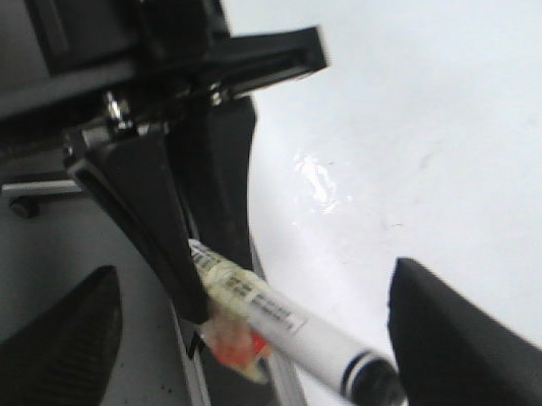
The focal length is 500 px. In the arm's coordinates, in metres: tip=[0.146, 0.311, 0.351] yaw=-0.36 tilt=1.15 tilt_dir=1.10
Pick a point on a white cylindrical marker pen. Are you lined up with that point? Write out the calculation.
White cylindrical marker pen: pixel (286, 323)
Going straight down, the gripper lands at: (247, 329)
Error right in the picture ≈ 0.007 m
Error up in the picture ≈ -0.003 m
Picture right, in the arm's axes = (cos(yaw), sin(yaw)) = (cos(-0.36), sin(-0.36)) = (0.936, -0.352)
Picture up, in the arm's axes = (-sin(yaw), cos(yaw)) = (0.352, 0.936)
Move = error right × picture right + error up × picture up = 0.007 × (0.936, -0.352) + (-0.003) × (0.352, 0.936) = (0.005, -0.005) m
Goal = tip + move = (0.146, 0.311) + (0.005, -0.005) = (0.151, 0.306) m
Distance to move = √(0.005² + (-0.005)²) = 0.007 m
Lined up (within 0.02 m)? 0.007 < 0.02, so yes
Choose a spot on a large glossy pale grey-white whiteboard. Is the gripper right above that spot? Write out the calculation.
Large glossy pale grey-white whiteboard: pixel (438, 83)
Going straight down, the gripper lands at: (247, 329)
Error right in the picture ≈ 0.172 m
Error up in the picture ≈ 0.258 m
Picture right, in the arm's axes = (cos(yaw), sin(yaw)) = (cos(-0.36), sin(-0.36)) = (0.936, -0.352)
Picture up, in the arm's axes = (-sin(yaw), cos(yaw)) = (0.352, 0.936)
Move = error right × picture right + error up × picture up = 0.172 × (0.936, -0.352) + 0.258 × (0.352, 0.936) = (0.252, 0.181) m
Goal = tip + move = (0.146, 0.311) + (0.252, 0.181) = (0.398, 0.492) m
Distance to move = √(0.252² + 0.181²) = 0.310 m
Lined up (within 0.02 m)? 0.310 ≥ 0.02, so no
